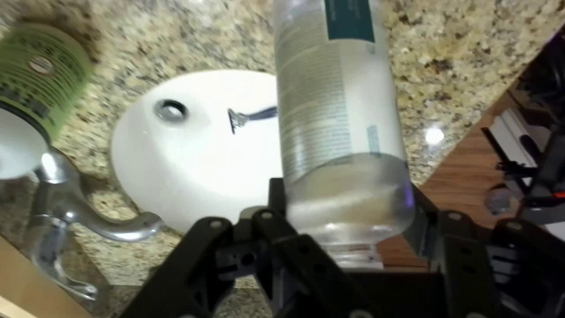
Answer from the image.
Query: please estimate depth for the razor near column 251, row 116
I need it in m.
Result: I'd estimate 0.361 meters.
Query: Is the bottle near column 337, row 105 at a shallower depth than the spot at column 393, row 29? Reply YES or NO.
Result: YES
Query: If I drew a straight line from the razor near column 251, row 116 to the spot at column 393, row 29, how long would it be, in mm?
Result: Roughly 167 millimeters.
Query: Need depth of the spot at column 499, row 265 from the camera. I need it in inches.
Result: It's roughly 4.5 inches from the lens.
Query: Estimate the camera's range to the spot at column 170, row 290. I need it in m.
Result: Looks like 0.085 meters.
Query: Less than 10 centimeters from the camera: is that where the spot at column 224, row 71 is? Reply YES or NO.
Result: NO
